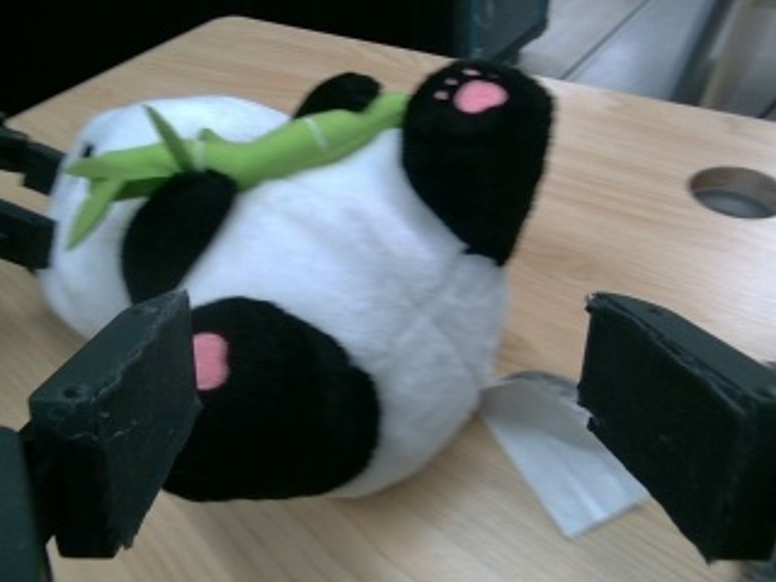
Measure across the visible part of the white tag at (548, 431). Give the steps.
Real span ≈ 6.1 cm
Endpoints: (511, 375), (608, 520)
Span in the image = sqrt((608 - 511)^2 + (520 - 375)^2) = 174 px
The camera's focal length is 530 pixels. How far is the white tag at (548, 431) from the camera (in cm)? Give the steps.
Distance = focal length * real span / span in the image = 530 * 6.1 / 174 = 18.6 cm
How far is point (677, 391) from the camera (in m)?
0.07
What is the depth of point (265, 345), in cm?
13.3
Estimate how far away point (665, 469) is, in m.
0.08
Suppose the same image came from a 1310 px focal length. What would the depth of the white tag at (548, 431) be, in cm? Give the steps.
Distance = focal length * real span / span in the image = 1310 * 6.1 / 174 = 45.9 cm
